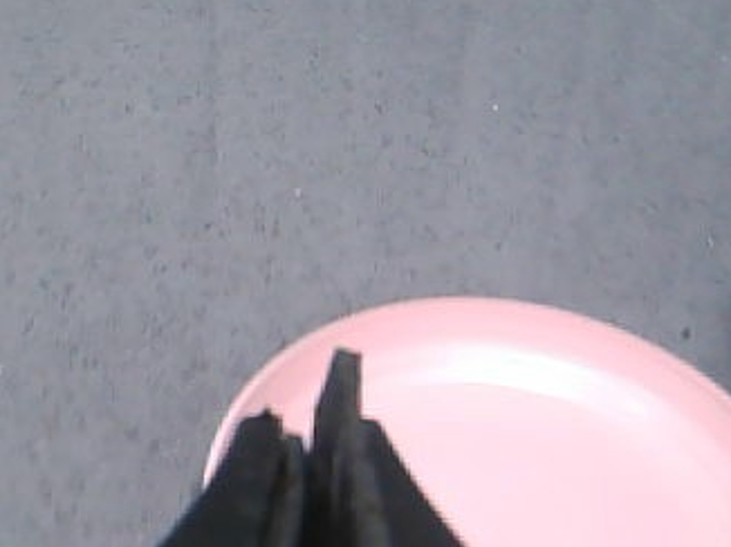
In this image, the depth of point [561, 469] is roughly 39.5cm.
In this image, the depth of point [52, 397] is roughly 41.3cm.
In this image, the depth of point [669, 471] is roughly 39.2cm.
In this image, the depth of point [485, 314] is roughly 42.8cm.
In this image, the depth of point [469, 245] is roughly 50.6cm.
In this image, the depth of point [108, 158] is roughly 54.3cm.
